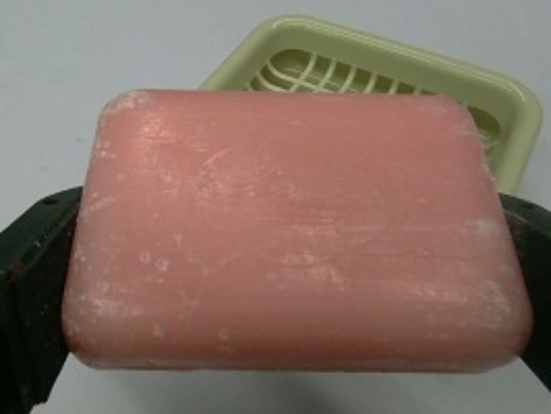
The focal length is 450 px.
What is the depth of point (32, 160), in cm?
21.3
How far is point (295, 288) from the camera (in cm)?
6.8
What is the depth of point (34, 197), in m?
0.201
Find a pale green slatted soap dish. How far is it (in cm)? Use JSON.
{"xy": [301, 54], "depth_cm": 21.0}
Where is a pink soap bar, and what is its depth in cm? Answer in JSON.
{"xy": [295, 245], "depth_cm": 7.1}
